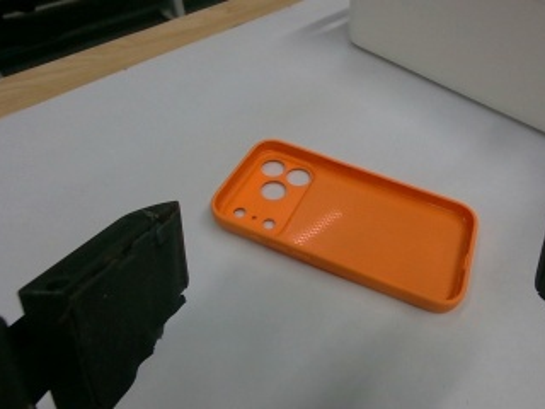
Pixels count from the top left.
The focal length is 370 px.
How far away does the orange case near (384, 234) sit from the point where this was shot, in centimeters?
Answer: 22.6 cm
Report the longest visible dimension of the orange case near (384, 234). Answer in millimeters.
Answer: 156 mm
